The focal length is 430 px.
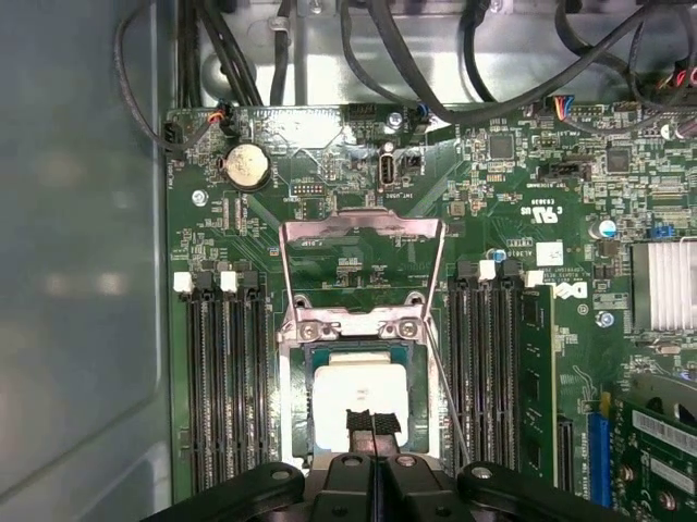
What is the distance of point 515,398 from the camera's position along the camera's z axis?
20.7 cm

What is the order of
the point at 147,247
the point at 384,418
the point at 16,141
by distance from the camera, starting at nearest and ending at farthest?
the point at 16,141 < the point at 384,418 < the point at 147,247

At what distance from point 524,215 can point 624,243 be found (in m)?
0.053

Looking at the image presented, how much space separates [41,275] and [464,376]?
17.6cm

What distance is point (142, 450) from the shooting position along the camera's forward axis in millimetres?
183

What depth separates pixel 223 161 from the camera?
0.668ft

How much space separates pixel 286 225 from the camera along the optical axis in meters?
0.158

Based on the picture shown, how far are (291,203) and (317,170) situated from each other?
0.068 ft

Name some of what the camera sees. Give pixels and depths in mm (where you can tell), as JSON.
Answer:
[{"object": "green motherboard", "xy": [512, 207], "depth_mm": 212}, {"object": "socket", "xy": [350, 324], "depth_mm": 204}, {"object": "cpu", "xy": [352, 394], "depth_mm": 200}, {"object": "thin wire lever", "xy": [451, 401]}]

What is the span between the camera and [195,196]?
208 millimetres

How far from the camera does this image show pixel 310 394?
0.668 ft

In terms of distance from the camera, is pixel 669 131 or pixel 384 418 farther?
pixel 669 131

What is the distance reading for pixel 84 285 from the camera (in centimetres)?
14.5

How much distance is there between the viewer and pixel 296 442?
20.7 centimetres

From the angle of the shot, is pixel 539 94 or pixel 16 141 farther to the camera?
pixel 539 94

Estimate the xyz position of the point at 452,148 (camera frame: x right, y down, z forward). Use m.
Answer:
(0.051, -0.058, 0.211)

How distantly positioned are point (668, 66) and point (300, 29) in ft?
0.644

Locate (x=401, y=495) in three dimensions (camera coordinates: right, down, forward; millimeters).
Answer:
(12, 51, 95)
